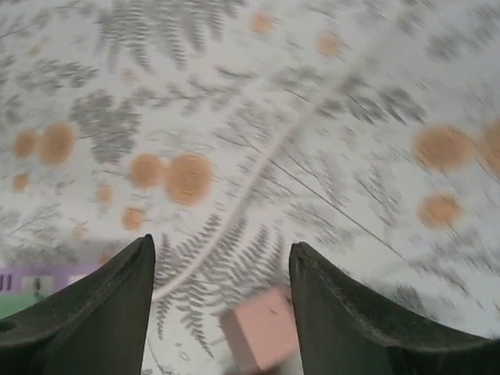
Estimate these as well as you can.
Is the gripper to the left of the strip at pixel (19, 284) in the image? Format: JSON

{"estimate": false}

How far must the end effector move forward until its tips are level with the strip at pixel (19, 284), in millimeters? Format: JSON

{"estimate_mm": 88}

